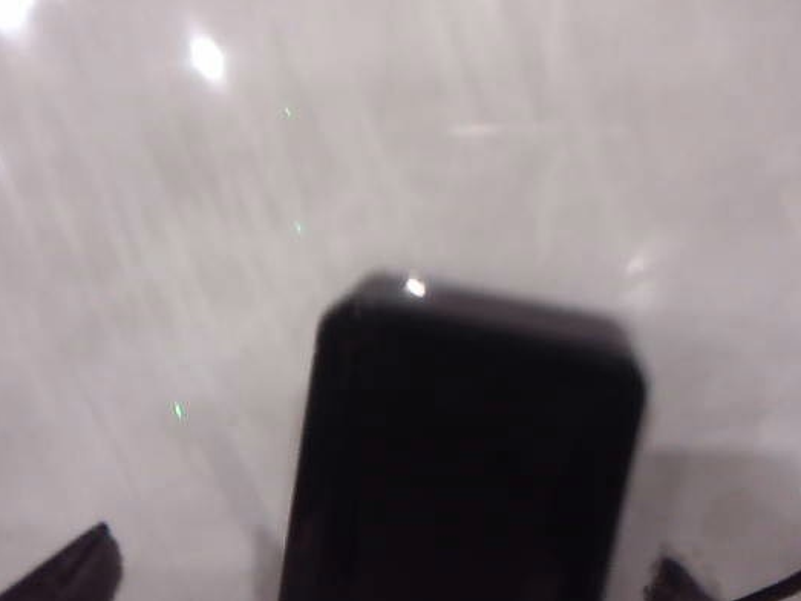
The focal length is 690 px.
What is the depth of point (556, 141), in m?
0.131
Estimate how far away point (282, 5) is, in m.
0.129
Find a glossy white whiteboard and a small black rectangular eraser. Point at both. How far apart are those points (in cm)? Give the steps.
Glossy white whiteboard: at (250, 198), depth ≈ 13.5 cm
Small black rectangular eraser: at (463, 476), depth ≈ 13.5 cm
Offset in the image plane ≈ 6.8 cm
Depth offset = 13.5 − 13.5 = 0.0 cm
Distance = √(offset in the image plane² + depth offset²) = √(6.8² + 0.0²) = 6.8 cm
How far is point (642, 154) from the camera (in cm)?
13.1
